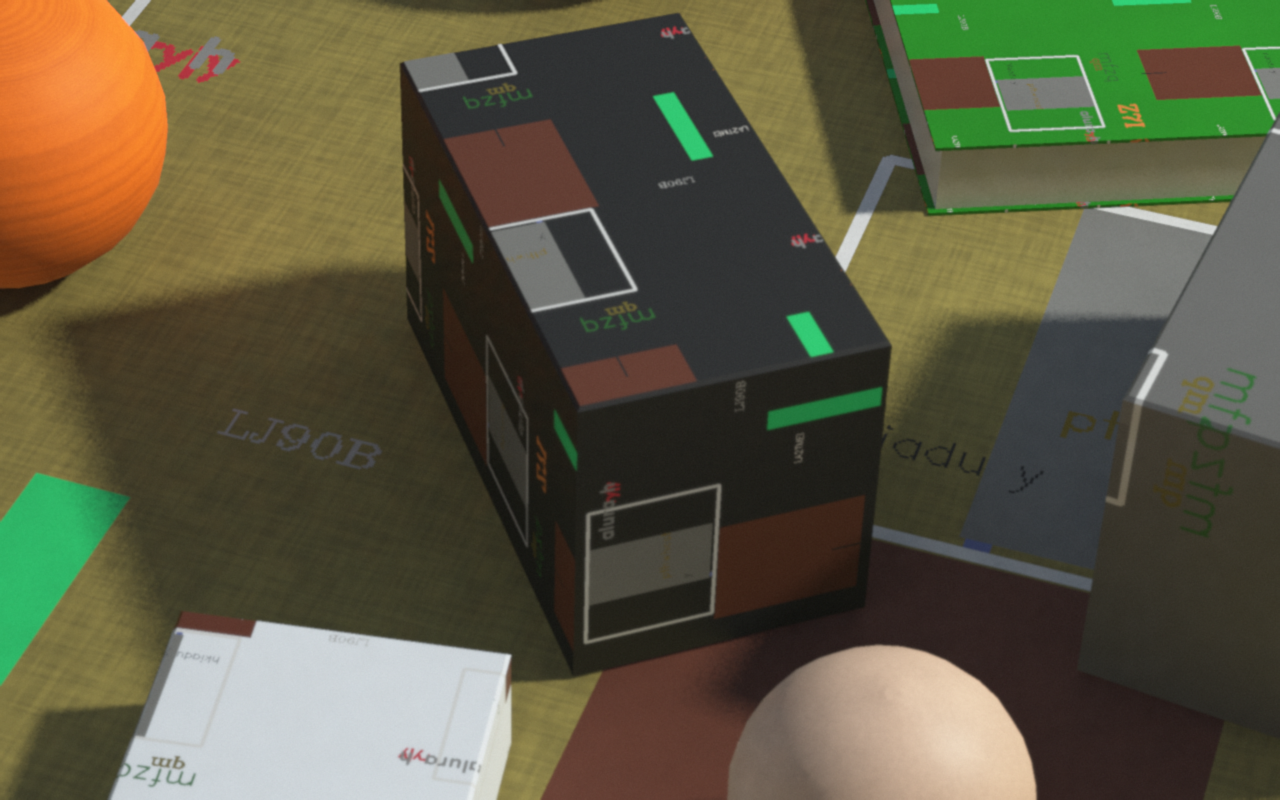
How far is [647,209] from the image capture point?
63.0 cm

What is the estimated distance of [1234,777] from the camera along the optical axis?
61.6 cm

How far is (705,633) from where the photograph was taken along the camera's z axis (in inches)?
25.04

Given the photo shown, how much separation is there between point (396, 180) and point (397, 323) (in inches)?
2.15

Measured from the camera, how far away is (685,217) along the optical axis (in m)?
0.629

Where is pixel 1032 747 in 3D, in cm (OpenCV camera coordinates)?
(7.8, 6.9, 62.0)

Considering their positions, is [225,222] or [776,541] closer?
[776,541]

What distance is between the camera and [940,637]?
643mm

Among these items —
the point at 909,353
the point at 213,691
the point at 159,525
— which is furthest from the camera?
the point at 909,353

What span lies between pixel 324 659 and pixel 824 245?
0.425 feet

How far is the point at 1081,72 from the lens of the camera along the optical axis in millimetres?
763

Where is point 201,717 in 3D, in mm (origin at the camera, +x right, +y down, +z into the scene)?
(-83, 60, 585)

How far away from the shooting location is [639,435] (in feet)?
1.946

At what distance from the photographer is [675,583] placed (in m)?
0.623

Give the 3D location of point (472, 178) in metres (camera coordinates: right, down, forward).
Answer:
(-0.034, -0.045, 0.637)

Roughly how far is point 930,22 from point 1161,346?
20.0cm

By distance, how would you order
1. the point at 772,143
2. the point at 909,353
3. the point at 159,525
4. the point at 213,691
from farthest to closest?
1. the point at 772,143
2. the point at 909,353
3. the point at 159,525
4. the point at 213,691

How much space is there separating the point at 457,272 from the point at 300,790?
0.132m

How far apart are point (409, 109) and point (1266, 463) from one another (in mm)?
202

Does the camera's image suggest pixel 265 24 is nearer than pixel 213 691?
No

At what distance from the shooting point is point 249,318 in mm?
715

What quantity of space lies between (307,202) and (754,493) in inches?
7.15
